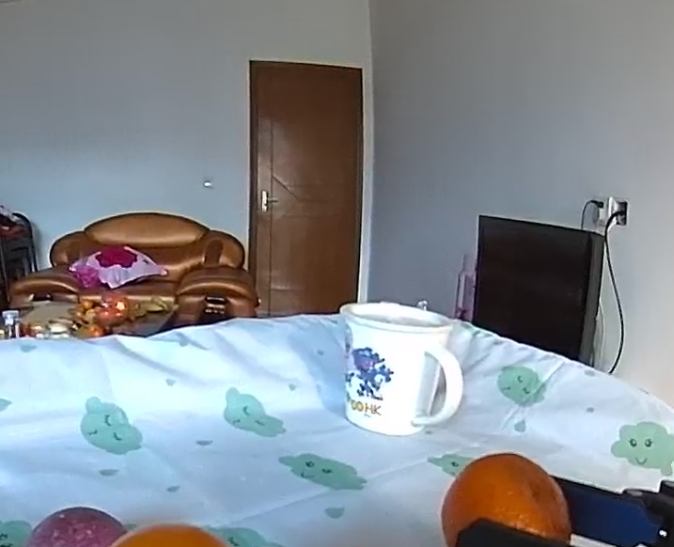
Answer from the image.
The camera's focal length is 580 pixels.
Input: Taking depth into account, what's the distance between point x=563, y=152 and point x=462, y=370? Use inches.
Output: About 67.3 in.
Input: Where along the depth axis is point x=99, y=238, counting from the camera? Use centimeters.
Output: Looks like 378.9 cm.
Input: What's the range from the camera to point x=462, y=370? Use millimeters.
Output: Around 586 mm.
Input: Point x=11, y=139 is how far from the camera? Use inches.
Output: 155.4 in or so.
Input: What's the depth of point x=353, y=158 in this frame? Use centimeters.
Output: It's about 456.6 cm away.
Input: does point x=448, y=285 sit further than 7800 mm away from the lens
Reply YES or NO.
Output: NO.
